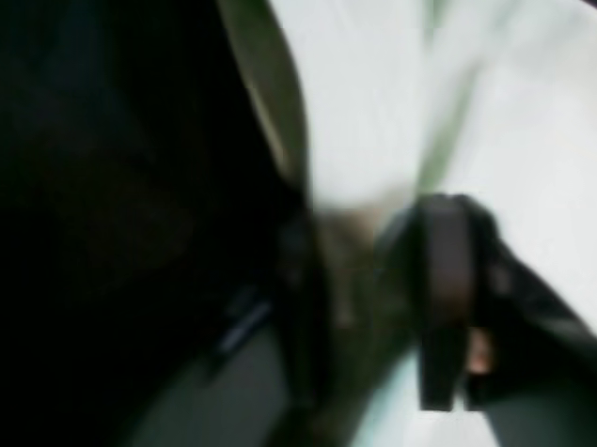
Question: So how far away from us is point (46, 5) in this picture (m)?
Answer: 0.115 m

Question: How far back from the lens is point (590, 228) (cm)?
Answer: 12.8 cm

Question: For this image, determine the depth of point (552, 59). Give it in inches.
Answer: 5.0 in

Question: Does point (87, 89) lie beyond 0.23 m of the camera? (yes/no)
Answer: No

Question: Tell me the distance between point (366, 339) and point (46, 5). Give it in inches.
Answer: 3.7 in

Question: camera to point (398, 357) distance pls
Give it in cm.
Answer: 10.2 cm

